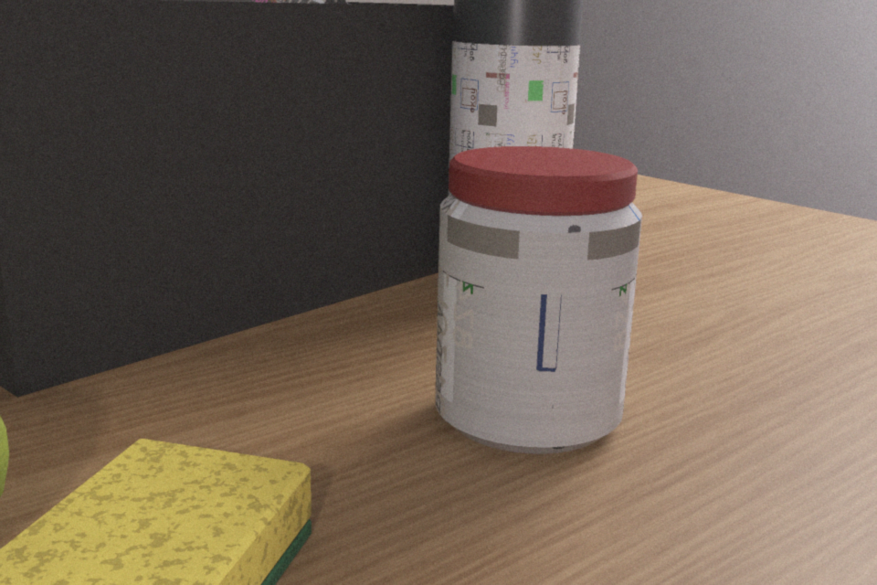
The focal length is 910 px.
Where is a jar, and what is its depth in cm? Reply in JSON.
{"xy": [535, 295], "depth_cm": 34.1}
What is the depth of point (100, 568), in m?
0.243
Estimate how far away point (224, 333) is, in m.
0.485
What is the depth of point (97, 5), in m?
0.393
